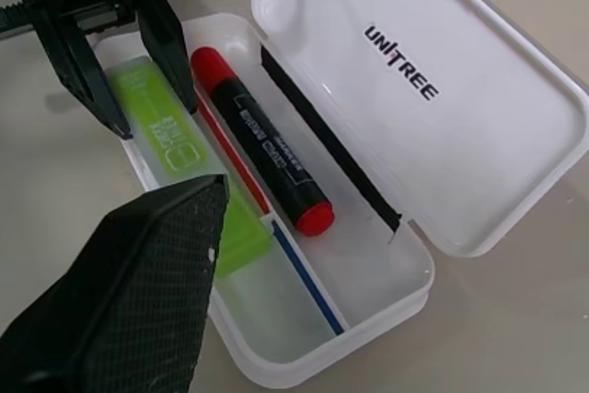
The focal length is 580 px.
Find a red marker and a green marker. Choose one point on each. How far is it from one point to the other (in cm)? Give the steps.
Red marker: at (306, 206), depth ≈ 23.2 cm
Green marker: at (171, 144), depth ≈ 23.9 cm
Difference across the image ≈ 6.3 cm
Depth difference = 23.9 − 23.2 = 0.7 cm
Straight-line distance = √(difference across the image² + depth difference²) = √(6.3² + 0.7²) = 6.3 cm
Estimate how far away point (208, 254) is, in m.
0.093
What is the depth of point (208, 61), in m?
0.280
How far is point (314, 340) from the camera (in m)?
0.211
